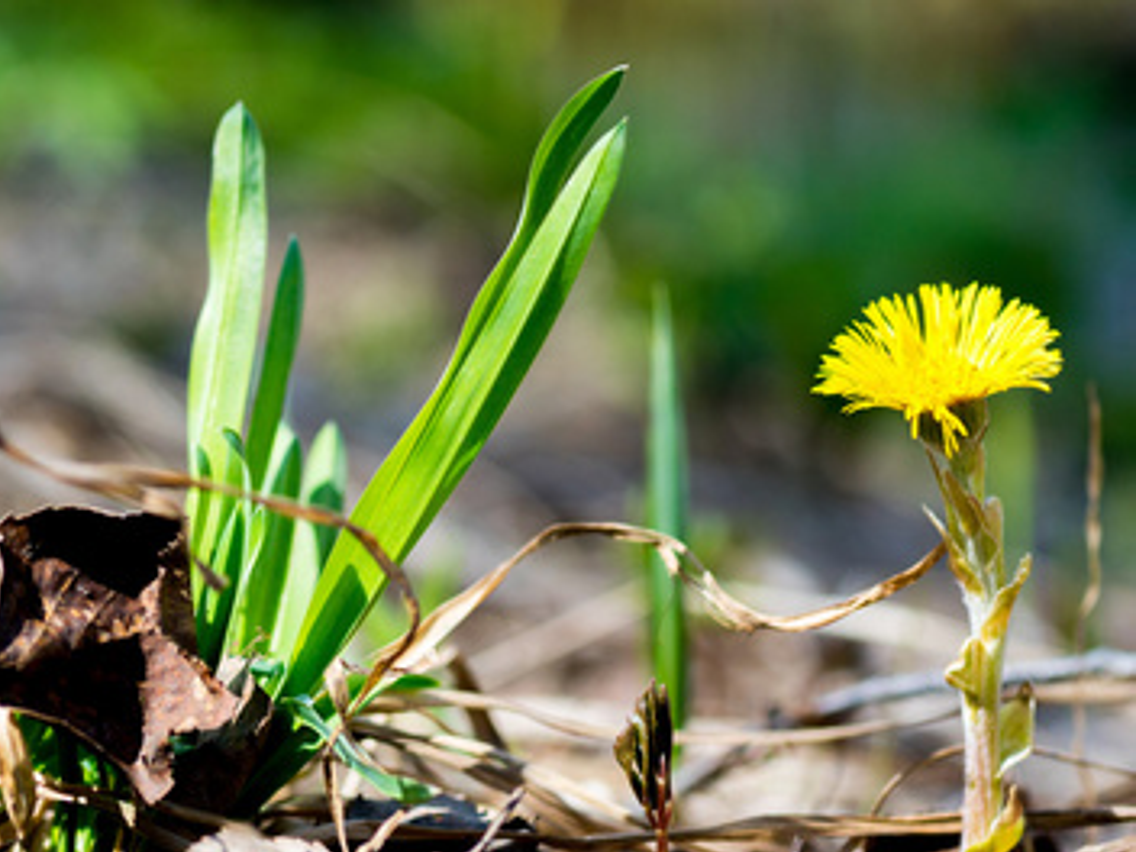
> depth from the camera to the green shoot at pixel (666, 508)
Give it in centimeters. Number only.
36.9
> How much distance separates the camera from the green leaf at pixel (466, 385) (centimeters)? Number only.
26.6
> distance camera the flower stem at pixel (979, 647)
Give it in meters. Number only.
0.254
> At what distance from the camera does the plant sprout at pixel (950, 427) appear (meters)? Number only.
0.245
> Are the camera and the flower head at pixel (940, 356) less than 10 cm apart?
No.
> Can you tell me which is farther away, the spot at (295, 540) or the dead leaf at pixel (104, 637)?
spot at (295, 540)
